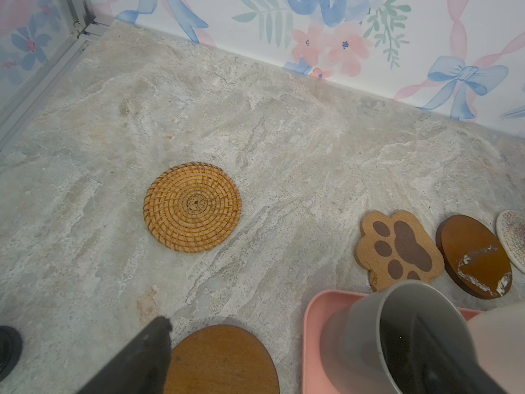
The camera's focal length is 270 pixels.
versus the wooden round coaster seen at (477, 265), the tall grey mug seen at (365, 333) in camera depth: closer
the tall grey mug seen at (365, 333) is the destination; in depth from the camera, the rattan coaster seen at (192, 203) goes closer
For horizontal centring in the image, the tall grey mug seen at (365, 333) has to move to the left.
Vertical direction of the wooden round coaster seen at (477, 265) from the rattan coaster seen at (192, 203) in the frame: down
